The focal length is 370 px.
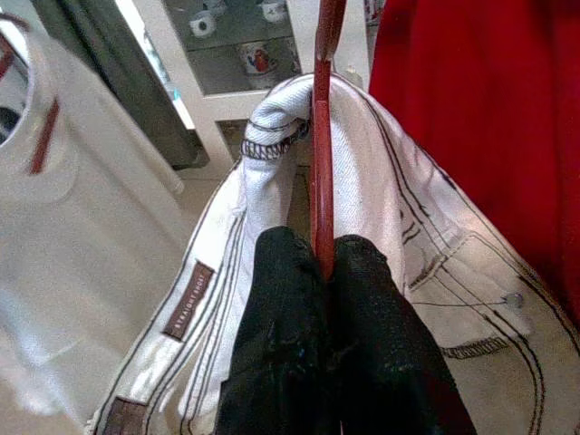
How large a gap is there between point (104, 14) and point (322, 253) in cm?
125.2

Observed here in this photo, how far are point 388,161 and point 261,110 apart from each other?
0.158ft

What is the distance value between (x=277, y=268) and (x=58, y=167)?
13.88 inches

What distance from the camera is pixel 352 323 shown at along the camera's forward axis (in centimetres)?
6.5

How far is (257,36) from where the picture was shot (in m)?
0.869

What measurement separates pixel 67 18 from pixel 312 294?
1.350 meters

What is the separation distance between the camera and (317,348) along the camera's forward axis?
0.058m

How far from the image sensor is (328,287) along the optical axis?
0.255ft

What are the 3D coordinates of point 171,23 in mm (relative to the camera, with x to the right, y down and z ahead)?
(-241, -393, 755)

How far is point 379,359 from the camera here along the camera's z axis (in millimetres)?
58

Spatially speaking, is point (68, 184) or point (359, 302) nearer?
point (359, 302)

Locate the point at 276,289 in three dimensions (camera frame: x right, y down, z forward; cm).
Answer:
(-0.2, 1.4, 6.8)

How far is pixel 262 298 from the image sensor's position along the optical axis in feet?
0.224

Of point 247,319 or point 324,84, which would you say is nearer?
point 247,319

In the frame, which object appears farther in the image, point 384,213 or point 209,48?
point 209,48

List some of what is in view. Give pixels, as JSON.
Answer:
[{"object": "red hanger", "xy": [322, 136]}, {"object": "jeans", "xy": [399, 227]}]

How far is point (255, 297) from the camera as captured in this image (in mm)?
71

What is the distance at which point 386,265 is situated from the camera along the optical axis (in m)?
0.083
